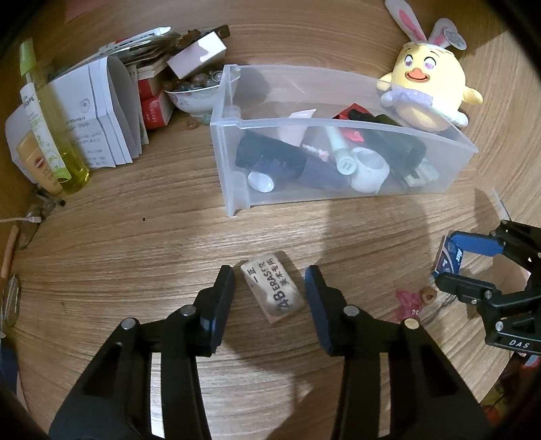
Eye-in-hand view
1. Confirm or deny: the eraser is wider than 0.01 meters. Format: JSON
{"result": true}
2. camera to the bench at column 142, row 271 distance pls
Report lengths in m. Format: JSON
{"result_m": 0.126}
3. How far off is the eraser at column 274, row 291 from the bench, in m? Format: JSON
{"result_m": 0.096}
